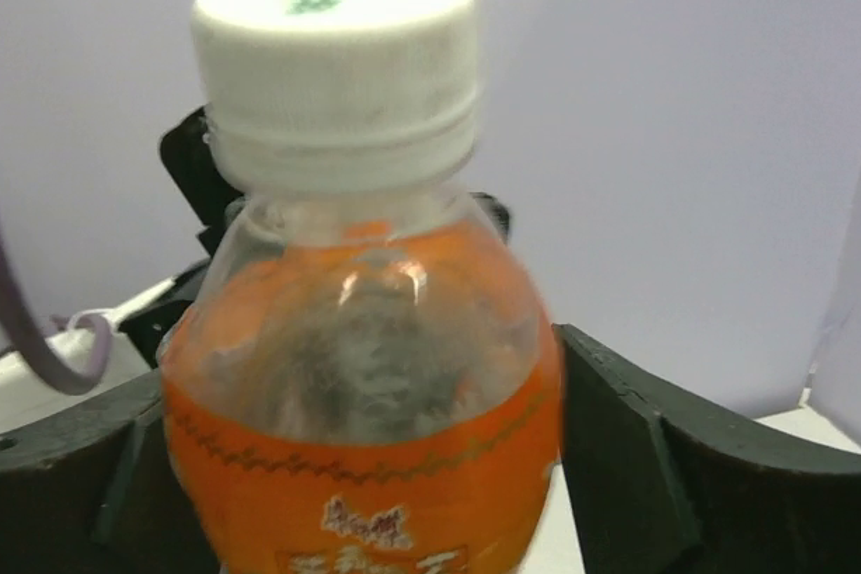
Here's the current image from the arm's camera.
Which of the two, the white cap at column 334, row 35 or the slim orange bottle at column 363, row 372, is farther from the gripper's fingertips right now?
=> the white cap
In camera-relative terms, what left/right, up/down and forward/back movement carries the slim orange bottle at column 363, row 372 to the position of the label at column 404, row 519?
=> right by 0.6 cm, down by 2.2 cm, forward by 0.0 cm
